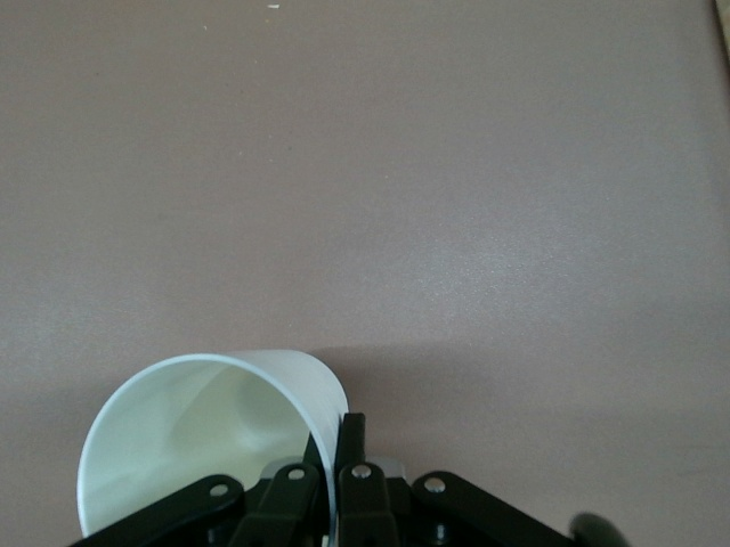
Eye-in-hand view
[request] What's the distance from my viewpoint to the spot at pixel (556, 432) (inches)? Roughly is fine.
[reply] It's roughly 8 in from the lens.
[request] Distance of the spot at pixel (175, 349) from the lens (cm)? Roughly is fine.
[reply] The depth is 22 cm.
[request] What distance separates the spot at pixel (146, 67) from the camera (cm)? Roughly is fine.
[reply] Depth: 24 cm.
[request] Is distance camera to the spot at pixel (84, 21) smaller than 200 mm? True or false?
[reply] False.
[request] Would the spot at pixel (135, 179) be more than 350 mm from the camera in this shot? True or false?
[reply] False.
